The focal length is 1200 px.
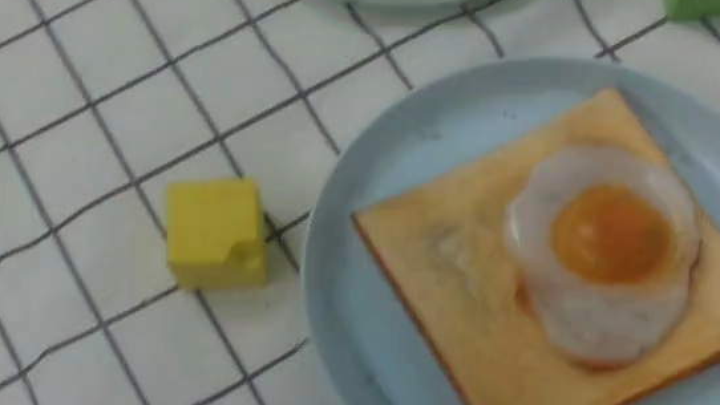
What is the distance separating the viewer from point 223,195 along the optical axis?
0.459m

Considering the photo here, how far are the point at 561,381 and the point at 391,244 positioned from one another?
0.081 metres

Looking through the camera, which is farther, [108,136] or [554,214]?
[108,136]

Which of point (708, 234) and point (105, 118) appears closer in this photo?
point (708, 234)

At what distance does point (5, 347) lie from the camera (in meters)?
0.474

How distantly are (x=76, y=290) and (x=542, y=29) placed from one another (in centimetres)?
22.1

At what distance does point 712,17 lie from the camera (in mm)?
516

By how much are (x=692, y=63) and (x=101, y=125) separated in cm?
24.6

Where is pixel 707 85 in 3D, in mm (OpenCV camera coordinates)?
(139, -47, 505)

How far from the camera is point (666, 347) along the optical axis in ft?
1.456

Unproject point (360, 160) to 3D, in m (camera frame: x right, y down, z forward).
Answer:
(0.000, -0.017, 0.486)

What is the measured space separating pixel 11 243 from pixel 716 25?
304 millimetres

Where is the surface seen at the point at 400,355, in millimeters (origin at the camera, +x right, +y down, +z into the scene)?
(16, 59, 465)

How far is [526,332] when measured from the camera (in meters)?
0.449

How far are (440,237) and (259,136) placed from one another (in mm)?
92

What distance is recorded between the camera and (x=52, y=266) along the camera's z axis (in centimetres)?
48.6

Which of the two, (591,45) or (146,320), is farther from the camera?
(591,45)

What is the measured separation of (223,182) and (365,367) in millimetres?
90

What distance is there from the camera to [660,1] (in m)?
0.519

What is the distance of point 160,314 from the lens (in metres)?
0.476

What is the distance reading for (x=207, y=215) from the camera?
45.6cm
